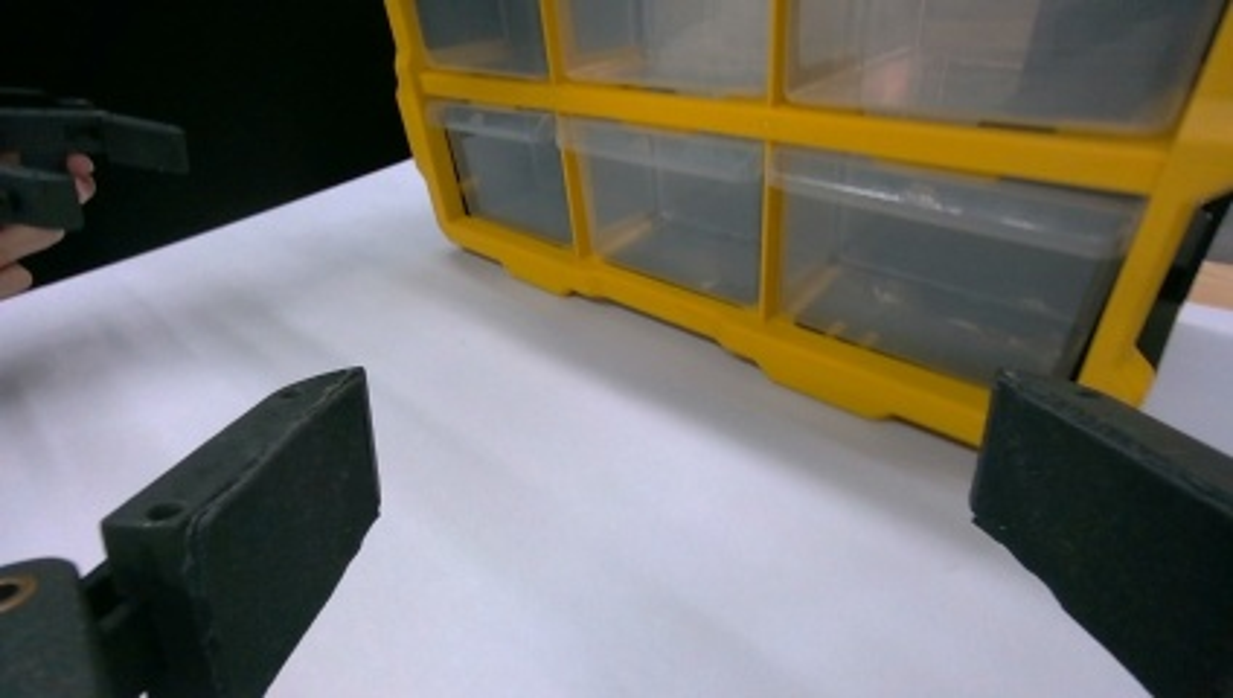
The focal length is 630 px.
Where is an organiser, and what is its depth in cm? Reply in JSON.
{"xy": [891, 187], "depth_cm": 21.3}
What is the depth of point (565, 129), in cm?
31.3
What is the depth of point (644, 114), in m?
0.277
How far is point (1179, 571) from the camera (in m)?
0.064
